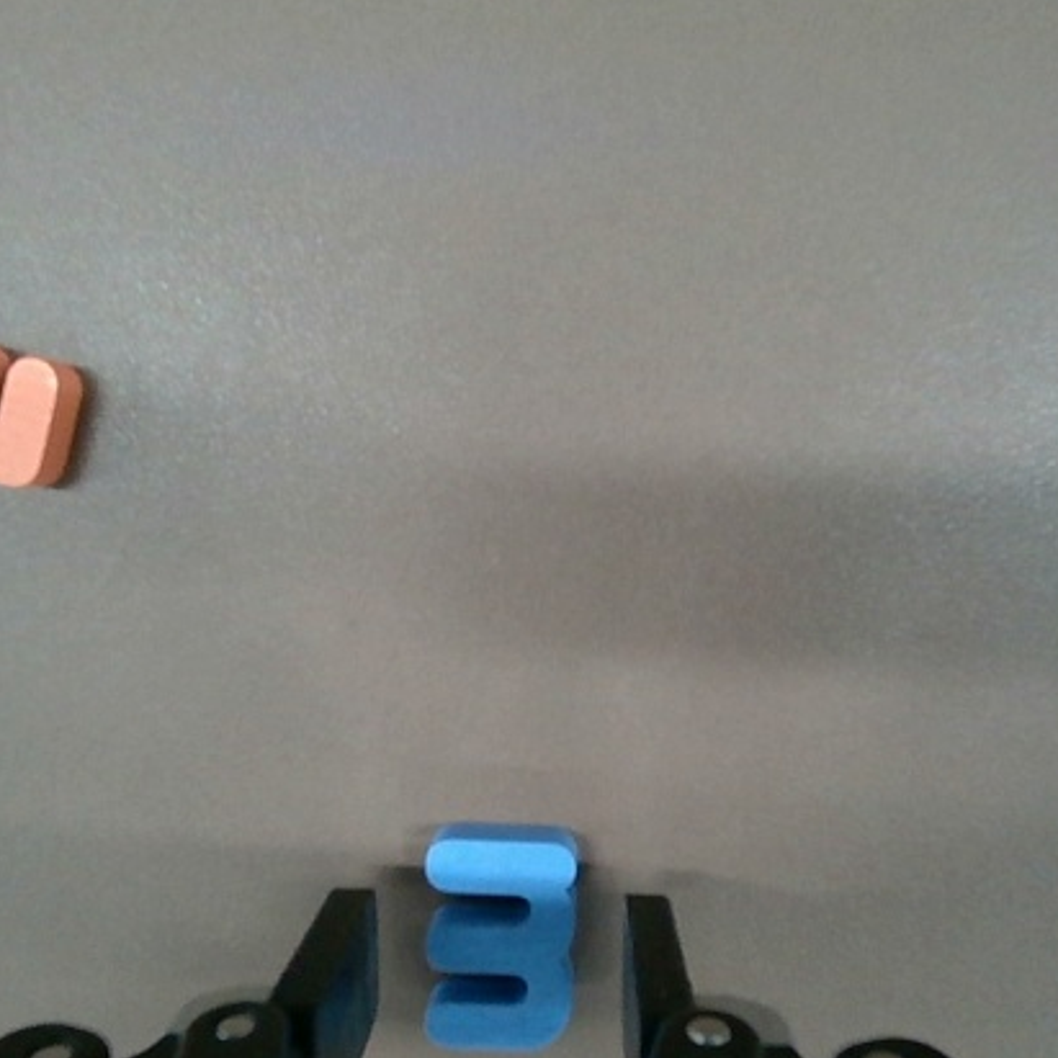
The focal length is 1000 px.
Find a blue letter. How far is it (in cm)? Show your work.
Location: (503, 938)
Opposite edges: (501, 827), (501, 1051)
Span in the image = 1051 − 827 = 224 px
Real span ≈ 3.8 cm
Depth = focal length × real span / span in the image = 1000 × 3.8 / 224 = 17.0 cm
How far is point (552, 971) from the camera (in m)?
0.162
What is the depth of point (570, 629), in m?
0.161
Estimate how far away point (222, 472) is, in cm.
15.8
